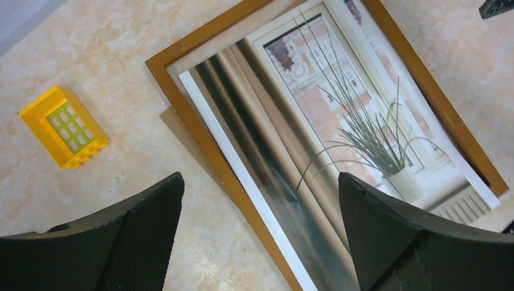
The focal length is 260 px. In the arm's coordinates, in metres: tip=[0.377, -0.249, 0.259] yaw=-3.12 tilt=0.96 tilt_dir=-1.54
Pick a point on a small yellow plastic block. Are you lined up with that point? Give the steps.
Small yellow plastic block: pixel (57, 118)
Going straight down, the gripper lands at: (262, 173)
Gap right in the picture ≈ -0.305 m
Gap up in the picture ≈ 0.080 m
Picture right, in the arm's axes = (cos(yaw), sin(yaw)) = (cos(-3.12), sin(-3.12)) = (-1.000, -0.022)
Picture up, in the arm's axes = (-sin(yaw), cos(yaw)) = (0.022, -1.000)
Move = gap right * picture right + gap up * picture up = -0.305 * (-1.000, -0.022) + 0.080 * (0.022, -1.000) = (0.307, -0.073) m
Target = tip + move = (0.377, -0.249) + (0.307, -0.073) = (0.684, -0.322) m
Distance to move = sqrt(0.307^2 + (-0.073)^2) = 0.316 m
Lined up (within 0.02 m)? 0.316 >= 0.02, so no
